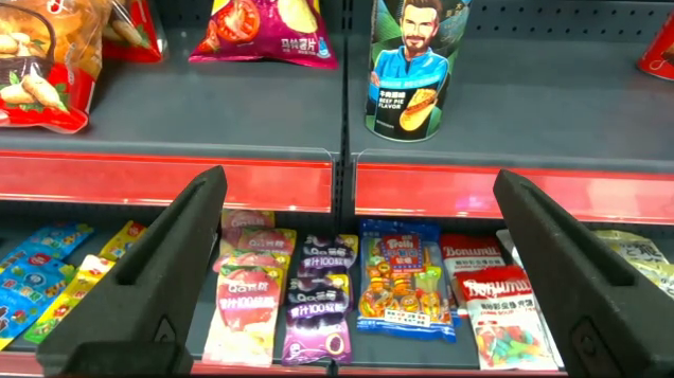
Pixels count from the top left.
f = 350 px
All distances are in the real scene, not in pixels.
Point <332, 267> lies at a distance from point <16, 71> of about 51.2 cm.
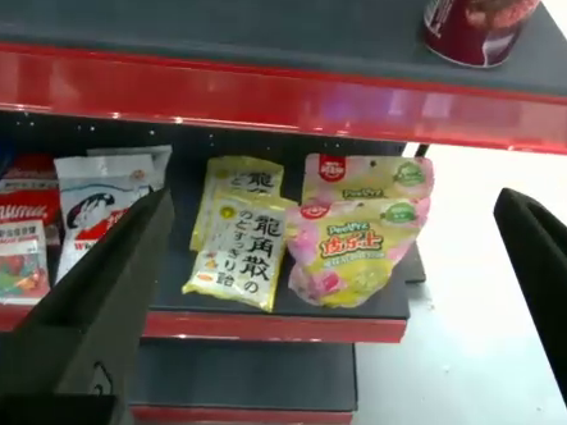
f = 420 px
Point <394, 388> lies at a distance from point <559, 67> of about 98.6 cm.
